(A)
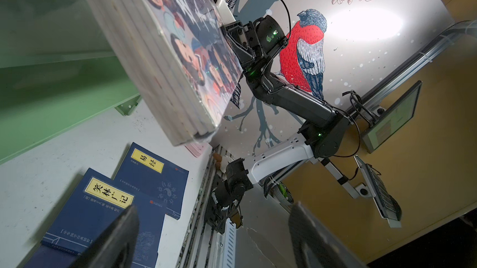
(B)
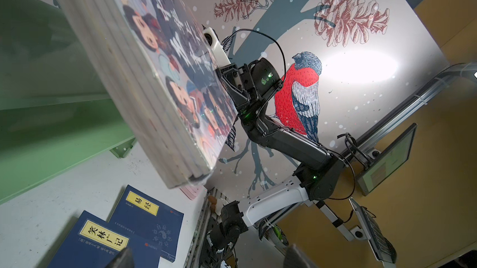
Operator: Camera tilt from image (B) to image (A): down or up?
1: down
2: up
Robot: 1
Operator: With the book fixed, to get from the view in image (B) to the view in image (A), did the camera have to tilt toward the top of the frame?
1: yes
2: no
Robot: 2
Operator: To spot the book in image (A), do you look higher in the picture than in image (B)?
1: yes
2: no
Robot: 1
